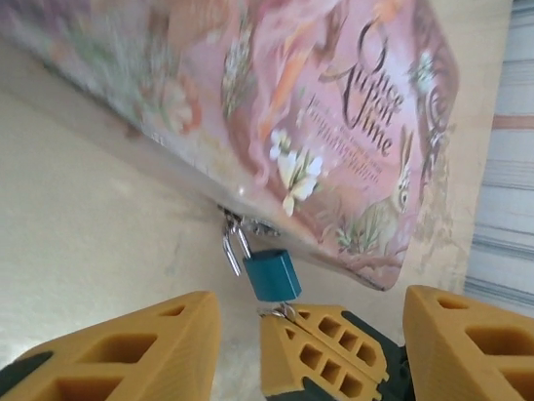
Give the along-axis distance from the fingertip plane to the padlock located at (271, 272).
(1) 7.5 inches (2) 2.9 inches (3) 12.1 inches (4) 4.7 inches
2
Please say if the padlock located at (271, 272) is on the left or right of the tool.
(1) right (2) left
2
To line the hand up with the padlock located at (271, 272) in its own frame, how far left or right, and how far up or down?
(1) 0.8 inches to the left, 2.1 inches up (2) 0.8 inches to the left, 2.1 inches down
2
